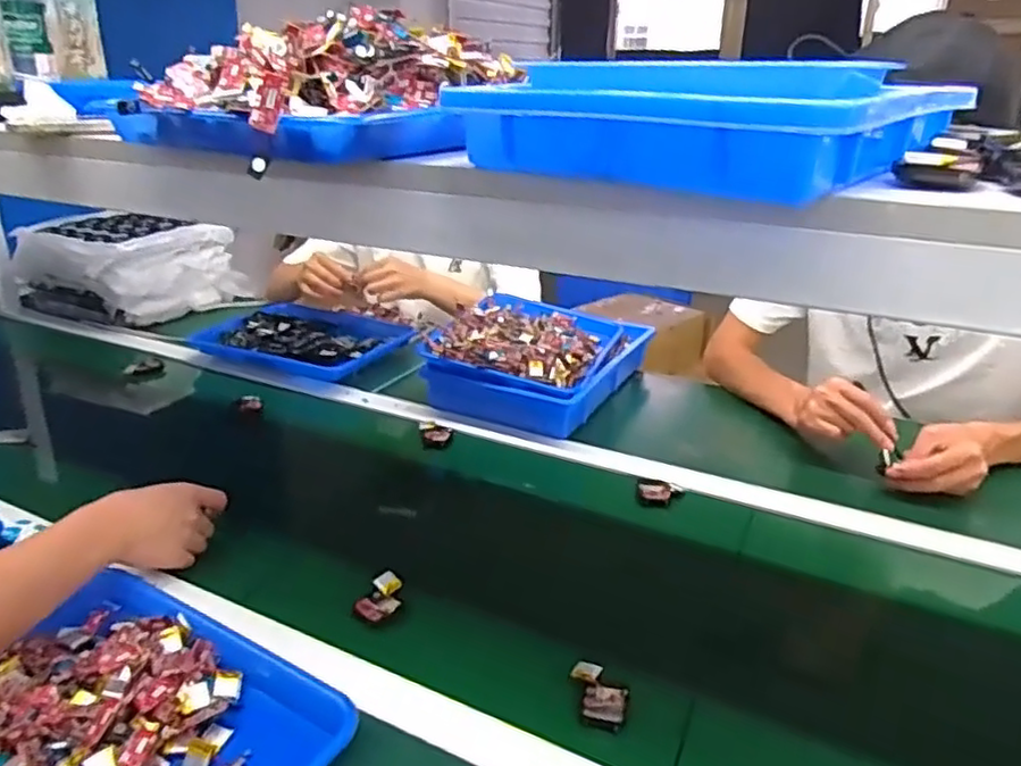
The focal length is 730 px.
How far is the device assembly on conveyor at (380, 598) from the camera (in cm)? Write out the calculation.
Endpoints: (399, 577), (364, 623)
True span ≈ 5.4 cm
Apparent span = sqrt((399 - 364)^2 + (623 - 577)^2) = 58 px
Distance = focal length * true span / apparent span = 730 * 5.4 / 58 = 68.0 cm
